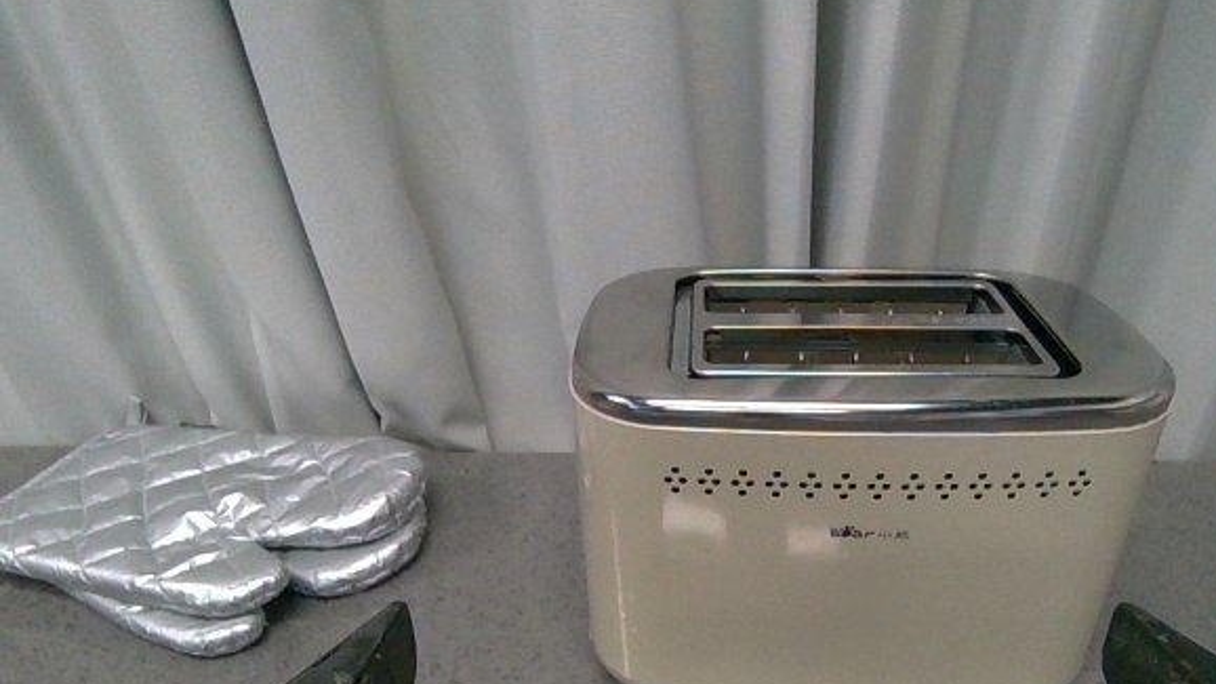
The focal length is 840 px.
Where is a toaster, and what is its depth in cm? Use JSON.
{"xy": [863, 480], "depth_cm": 33.0}
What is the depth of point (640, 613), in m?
0.381
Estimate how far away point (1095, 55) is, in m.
0.488
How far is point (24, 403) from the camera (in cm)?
62.6
